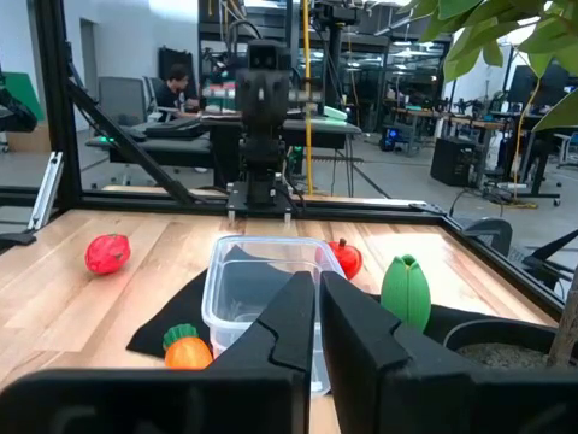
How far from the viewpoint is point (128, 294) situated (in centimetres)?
45.9

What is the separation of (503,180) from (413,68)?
1.671 m

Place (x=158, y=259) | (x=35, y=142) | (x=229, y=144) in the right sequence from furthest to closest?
(x=35, y=142) > (x=229, y=144) > (x=158, y=259)

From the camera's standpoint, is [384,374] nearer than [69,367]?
Yes

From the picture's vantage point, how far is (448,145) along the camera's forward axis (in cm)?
423.9

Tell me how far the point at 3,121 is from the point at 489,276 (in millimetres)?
968

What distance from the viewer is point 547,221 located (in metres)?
3.323

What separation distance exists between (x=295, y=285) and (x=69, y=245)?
588 millimetres

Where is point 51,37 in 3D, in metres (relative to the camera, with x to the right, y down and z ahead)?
(-0.390, -0.293, 0.630)

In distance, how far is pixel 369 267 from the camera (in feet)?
1.922

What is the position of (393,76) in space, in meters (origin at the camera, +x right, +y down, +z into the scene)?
(1.247, -1.682, 4.690)

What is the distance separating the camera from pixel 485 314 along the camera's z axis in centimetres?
47.7

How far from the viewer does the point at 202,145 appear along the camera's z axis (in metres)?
1.152

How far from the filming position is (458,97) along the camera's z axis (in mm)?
4564

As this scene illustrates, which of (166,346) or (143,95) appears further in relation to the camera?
(143,95)

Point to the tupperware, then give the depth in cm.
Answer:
(261,283), 44.0 cm

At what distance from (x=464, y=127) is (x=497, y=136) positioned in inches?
19.57

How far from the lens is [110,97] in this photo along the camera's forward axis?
3.394 meters
